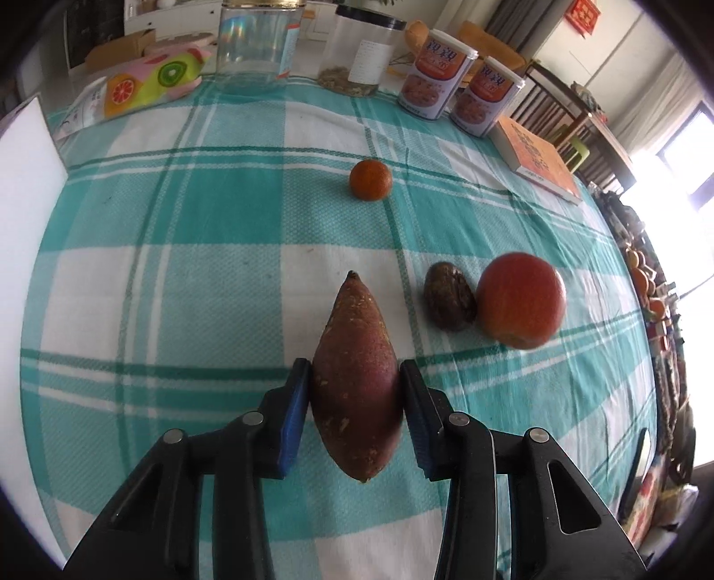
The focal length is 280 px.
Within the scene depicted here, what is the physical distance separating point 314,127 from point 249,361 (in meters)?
0.212

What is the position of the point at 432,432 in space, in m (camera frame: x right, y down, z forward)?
(0.024, 0.041, 0.073)

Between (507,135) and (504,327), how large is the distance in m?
0.326

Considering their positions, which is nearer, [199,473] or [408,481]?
[199,473]

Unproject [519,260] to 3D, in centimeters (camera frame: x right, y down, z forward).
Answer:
(10.6, -2.2, 15.2)

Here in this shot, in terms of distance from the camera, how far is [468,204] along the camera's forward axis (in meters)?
0.243

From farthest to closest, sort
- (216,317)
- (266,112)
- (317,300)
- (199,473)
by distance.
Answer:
1. (266,112)
2. (317,300)
3. (216,317)
4. (199,473)

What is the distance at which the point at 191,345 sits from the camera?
5.01 inches

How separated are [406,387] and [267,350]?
3.03 inches

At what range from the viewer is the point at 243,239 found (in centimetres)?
16.0

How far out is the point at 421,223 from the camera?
0.210 metres

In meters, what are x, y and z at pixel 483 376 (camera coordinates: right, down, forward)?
(0.091, 0.057, 0.171)

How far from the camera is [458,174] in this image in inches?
10.21

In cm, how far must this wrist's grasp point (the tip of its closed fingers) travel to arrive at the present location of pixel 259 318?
5.8

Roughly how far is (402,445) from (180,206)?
0.682 ft

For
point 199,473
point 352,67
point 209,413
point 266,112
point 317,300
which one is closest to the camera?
point 199,473

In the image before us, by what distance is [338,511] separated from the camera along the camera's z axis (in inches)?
4.47

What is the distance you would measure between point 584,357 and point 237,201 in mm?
364

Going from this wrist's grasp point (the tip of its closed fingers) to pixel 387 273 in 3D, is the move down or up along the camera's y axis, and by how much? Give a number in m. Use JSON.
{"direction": "up", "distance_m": 0.049}

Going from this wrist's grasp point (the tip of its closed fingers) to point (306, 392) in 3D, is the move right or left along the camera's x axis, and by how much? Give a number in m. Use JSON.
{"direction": "left", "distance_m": 0.018}

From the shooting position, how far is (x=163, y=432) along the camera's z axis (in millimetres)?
104

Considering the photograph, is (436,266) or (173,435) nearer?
(173,435)

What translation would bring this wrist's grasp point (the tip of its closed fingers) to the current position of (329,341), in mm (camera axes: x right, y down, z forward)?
(-10, -16, -22)

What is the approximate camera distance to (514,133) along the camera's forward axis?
328 millimetres

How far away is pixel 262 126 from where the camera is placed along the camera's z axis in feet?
0.678

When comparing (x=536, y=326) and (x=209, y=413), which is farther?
(x=536, y=326)

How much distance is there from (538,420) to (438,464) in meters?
0.176
